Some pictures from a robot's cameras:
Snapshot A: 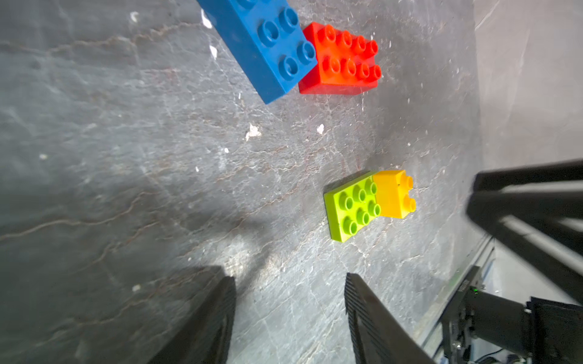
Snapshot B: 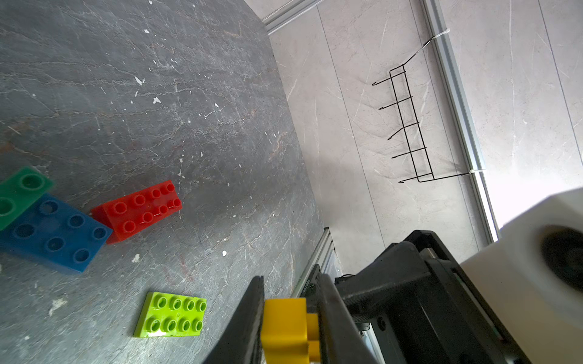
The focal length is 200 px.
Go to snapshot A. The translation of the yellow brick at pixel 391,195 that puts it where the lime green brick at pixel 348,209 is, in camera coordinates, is 3.7 cm left, 0.7 cm down and 1.7 cm back.
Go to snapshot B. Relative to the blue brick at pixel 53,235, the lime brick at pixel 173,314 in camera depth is farther.
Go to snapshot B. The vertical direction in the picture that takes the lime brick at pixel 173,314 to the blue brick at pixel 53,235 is up.
